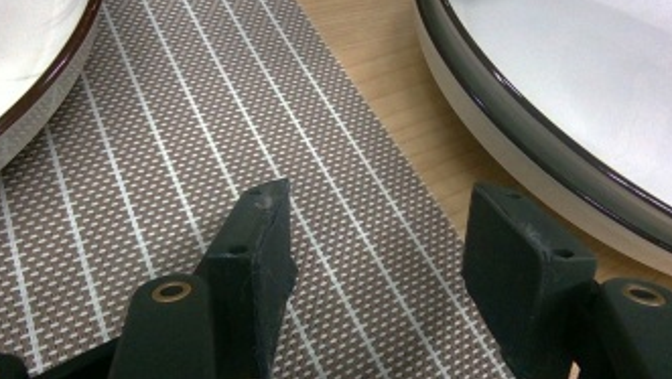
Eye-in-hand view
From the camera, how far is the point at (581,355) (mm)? 62
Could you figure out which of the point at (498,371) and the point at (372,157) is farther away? point at (372,157)
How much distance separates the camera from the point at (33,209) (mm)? 105
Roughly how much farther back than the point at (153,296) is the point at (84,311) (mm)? 31
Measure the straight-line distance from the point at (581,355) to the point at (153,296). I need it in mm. 62
